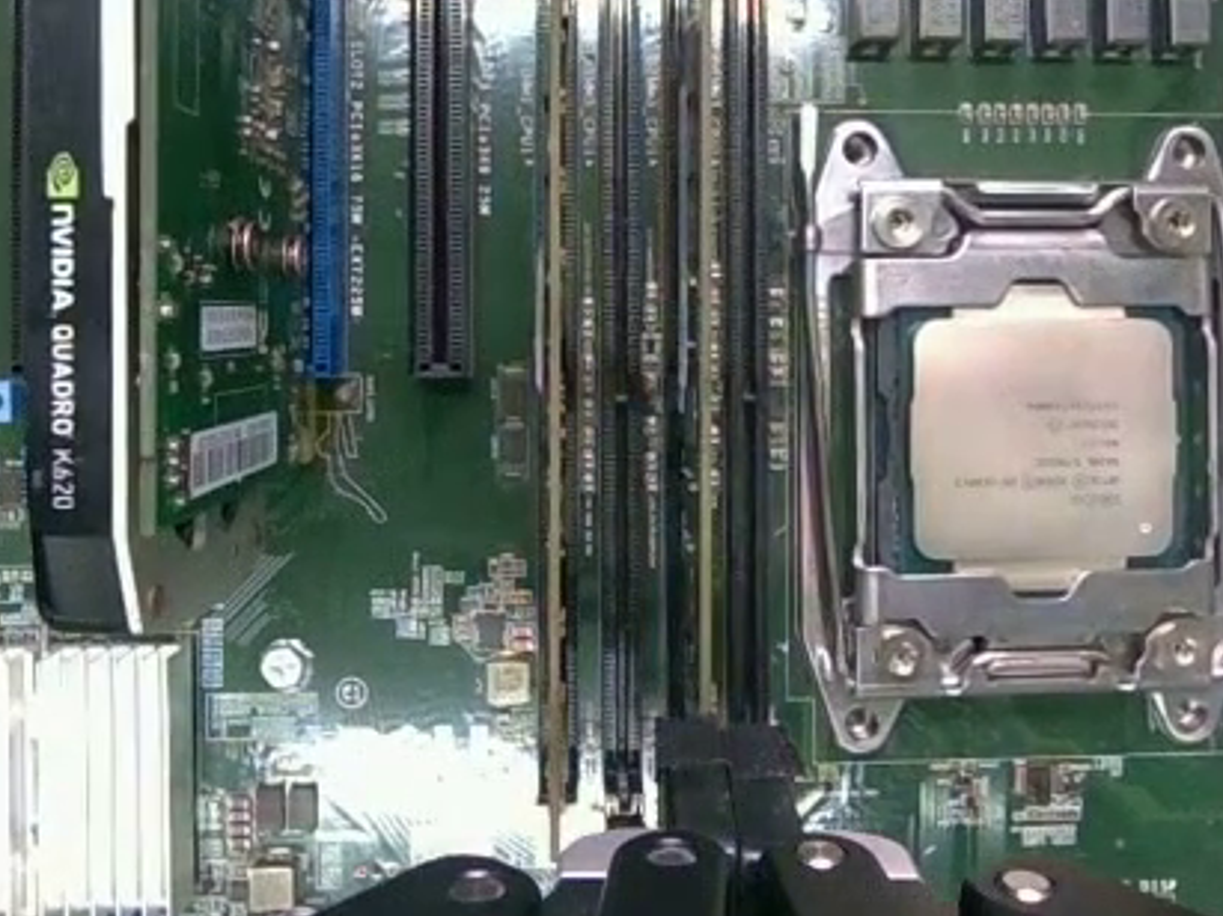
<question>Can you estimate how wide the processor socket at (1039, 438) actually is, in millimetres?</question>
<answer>It measures about 44 millimetres.</answer>
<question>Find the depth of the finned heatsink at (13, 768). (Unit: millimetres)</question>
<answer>176 millimetres.</answer>
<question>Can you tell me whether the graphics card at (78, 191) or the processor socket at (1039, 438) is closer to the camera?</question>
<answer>The nearer one is the graphics card.</answer>
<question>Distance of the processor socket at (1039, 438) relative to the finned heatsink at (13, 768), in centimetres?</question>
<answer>16.6 centimetres</answer>
